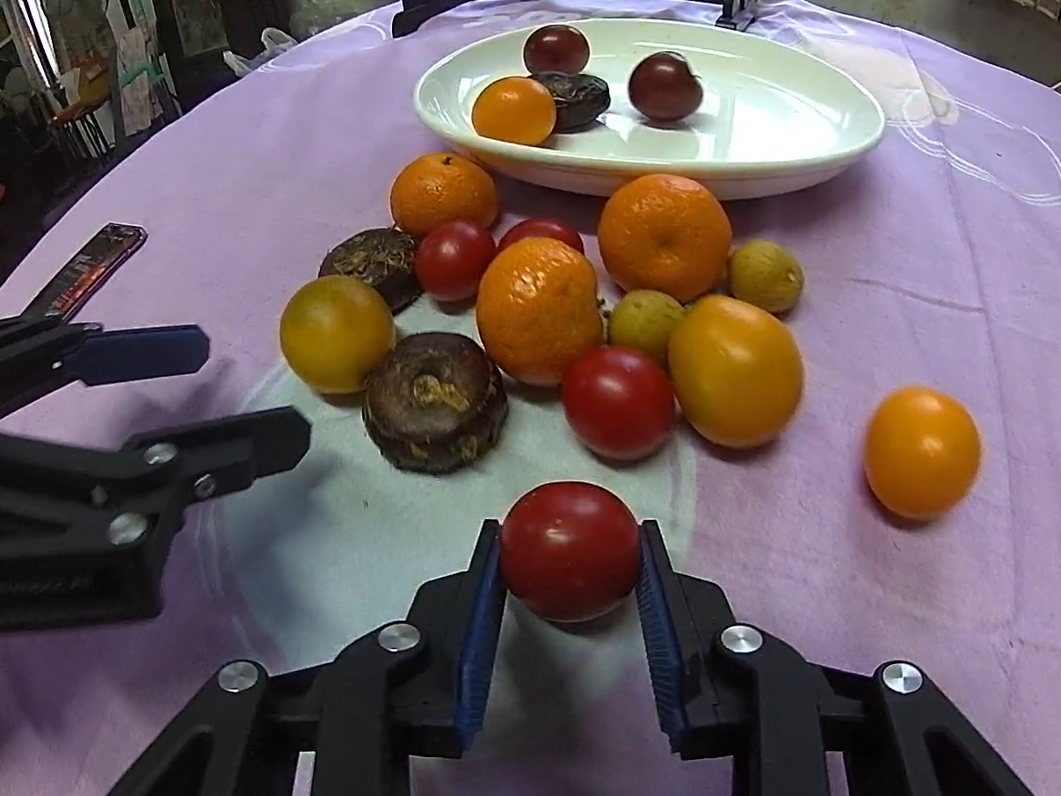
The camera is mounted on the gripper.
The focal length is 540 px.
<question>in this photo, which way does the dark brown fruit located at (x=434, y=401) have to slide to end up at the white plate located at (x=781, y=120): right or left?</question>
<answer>Right.</answer>
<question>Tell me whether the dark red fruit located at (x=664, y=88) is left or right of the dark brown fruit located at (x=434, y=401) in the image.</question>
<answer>Right.</answer>
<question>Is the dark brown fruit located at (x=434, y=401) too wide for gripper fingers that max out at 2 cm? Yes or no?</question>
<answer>Yes.</answer>
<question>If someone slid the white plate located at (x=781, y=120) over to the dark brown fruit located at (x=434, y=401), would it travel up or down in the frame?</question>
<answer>Down.</answer>
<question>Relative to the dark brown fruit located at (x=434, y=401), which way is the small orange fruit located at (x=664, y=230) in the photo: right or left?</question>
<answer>Right.</answer>
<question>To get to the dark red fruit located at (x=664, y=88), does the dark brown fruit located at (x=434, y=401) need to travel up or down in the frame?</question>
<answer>Up.</answer>
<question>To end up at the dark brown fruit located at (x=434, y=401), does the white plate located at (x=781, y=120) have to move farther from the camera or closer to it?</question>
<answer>Closer.</answer>
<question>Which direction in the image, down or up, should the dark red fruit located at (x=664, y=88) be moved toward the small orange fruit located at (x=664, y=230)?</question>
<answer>Down.</answer>
